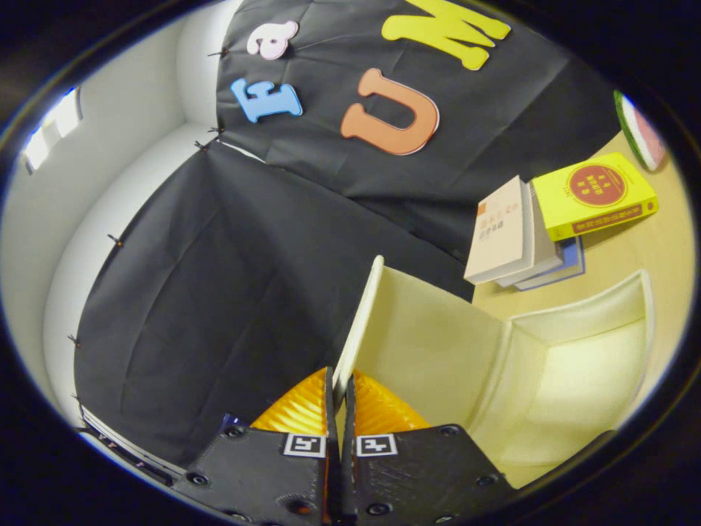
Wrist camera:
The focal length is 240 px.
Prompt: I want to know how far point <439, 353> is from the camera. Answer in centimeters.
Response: 18.0 centimeters

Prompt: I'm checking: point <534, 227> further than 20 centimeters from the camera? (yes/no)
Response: yes

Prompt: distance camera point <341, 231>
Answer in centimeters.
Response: 98.9 centimeters

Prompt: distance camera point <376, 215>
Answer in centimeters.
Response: 101.4 centimeters

